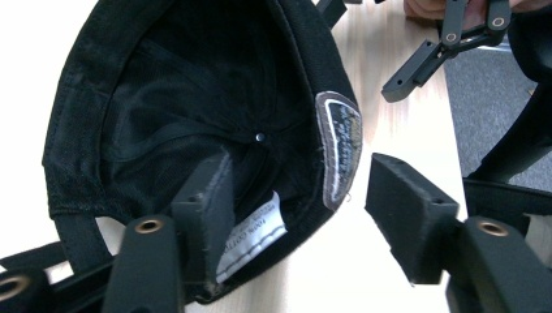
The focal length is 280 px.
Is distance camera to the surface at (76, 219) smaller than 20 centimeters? Yes
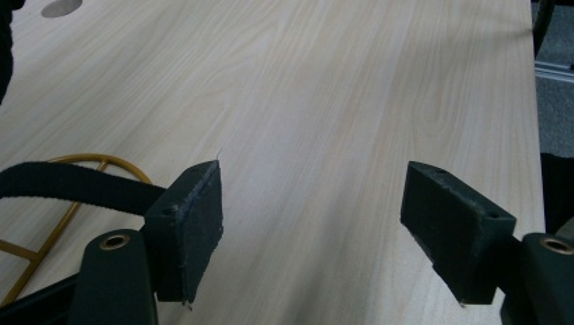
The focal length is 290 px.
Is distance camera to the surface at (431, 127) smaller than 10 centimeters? No
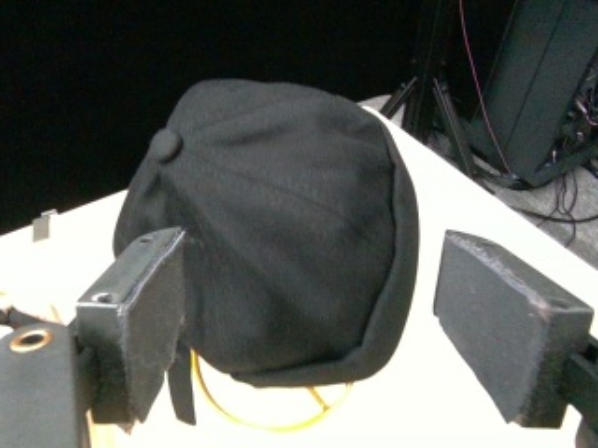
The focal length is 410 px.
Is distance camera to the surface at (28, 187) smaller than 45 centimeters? No
